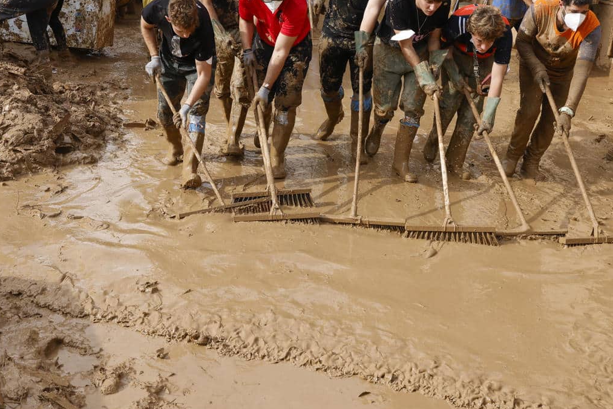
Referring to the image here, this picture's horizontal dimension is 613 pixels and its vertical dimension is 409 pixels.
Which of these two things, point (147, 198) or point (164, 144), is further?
point (164, 144)

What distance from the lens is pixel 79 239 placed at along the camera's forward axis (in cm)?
447

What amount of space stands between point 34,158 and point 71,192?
1.77 feet

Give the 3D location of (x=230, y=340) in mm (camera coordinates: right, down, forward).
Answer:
(-361, 639, 3628)

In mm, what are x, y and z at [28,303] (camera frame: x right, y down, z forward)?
(-1405, 500, 3774)

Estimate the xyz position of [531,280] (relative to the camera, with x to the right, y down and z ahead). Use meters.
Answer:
(1.23, 0.42, 4.40)

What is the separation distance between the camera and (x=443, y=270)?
4.43 meters

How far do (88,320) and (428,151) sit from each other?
3350mm

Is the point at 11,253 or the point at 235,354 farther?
the point at 11,253

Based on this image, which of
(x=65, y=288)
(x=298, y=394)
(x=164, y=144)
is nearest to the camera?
(x=298, y=394)

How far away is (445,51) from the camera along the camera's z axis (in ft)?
17.9

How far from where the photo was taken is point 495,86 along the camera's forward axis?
17.1ft

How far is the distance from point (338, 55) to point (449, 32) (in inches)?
34.9

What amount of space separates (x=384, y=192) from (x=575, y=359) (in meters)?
2.15

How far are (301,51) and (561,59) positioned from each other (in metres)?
1.85

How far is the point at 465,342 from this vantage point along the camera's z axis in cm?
375

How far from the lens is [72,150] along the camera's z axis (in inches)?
229

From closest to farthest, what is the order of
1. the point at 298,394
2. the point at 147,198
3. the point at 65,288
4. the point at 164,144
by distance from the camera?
the point at 298,394
the point at 65,288
the point at 147,198
the point at 164,144

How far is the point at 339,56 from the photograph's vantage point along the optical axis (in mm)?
5921

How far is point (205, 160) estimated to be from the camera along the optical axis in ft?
19.5

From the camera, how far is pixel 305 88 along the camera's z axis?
845 centimetres

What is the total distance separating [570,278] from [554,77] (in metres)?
1.93

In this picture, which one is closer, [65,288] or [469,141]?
[65,288]
